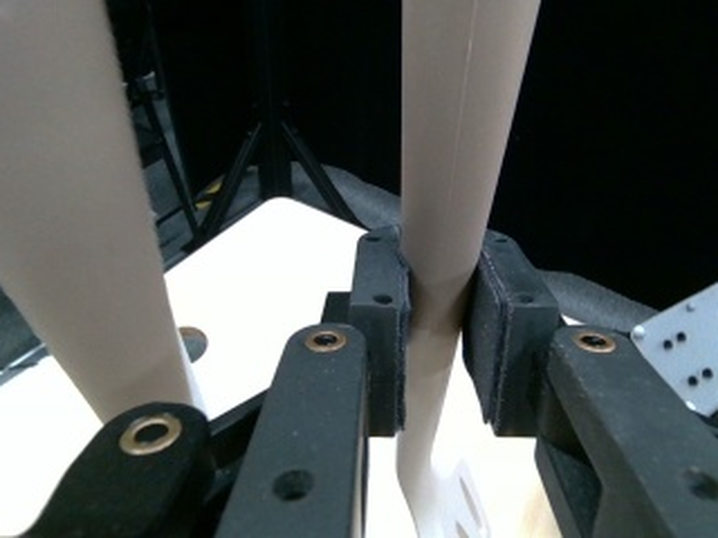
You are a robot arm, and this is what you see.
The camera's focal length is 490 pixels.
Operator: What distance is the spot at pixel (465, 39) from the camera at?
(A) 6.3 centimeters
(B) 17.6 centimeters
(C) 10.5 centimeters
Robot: (A) 6.3 centimeters
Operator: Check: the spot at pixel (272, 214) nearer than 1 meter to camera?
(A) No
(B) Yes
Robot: (B) Yes
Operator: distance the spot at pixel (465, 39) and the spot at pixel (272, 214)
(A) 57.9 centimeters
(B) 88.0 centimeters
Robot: (A) 57.9 centimeters
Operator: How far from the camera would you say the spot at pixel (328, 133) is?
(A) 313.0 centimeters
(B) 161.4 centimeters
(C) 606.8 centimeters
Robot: (B) 161.4 centimeters
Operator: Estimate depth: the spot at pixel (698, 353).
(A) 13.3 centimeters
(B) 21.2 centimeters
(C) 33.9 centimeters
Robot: (B) 21.2 centimeters
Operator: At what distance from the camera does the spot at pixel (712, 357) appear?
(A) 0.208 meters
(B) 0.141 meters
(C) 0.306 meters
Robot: (A) 0.208 meters
